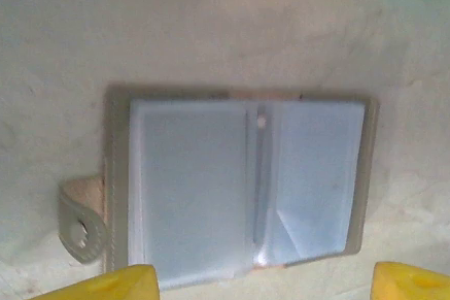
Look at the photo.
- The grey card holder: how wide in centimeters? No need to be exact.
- Approximately 10 centimeters.
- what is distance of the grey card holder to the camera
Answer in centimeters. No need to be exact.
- Approximately 21 centimeters.
